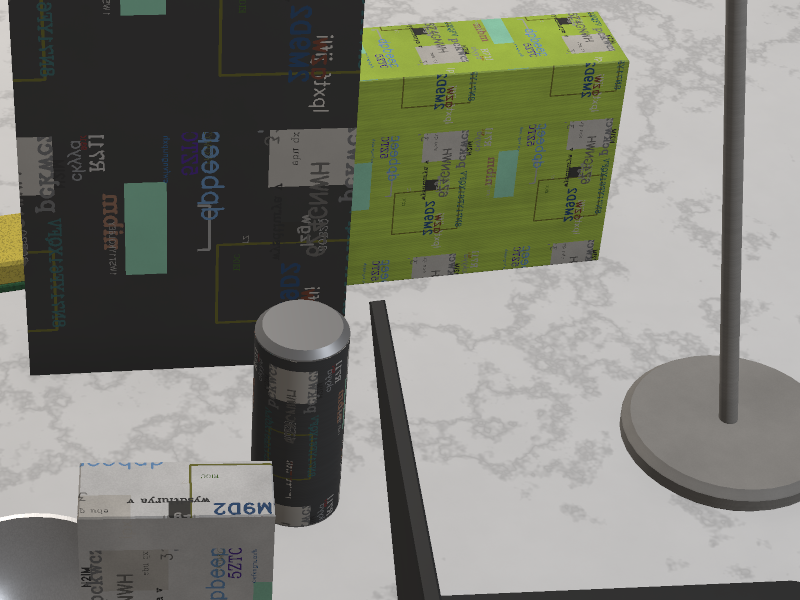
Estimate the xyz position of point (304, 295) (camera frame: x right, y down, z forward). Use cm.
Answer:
(-6.0, -0.3, 126.2)

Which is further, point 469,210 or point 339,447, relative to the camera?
point 469,210

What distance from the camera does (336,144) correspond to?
3.924 ft

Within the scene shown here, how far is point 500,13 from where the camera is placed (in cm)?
167.2

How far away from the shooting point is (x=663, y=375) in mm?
1283

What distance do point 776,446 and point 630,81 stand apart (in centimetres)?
45.3

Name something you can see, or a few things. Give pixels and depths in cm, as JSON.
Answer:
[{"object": "box", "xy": [483, 145], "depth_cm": 132.0}]

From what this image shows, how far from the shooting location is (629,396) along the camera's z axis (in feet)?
4.157

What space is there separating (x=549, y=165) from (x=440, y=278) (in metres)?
0.110

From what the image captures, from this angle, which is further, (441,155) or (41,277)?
(441,155)

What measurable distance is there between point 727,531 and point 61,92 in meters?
0.468

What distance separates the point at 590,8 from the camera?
1.689m

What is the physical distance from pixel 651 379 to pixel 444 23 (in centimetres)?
27.2

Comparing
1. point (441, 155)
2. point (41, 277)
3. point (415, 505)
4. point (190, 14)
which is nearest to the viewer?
point (415, 505)

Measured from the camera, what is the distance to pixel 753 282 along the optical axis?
1399mm

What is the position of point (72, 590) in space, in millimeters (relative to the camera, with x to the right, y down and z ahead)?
(-181, 160, 1111)

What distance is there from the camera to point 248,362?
1289 millimetres

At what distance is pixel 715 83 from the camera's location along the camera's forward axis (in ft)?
5.271
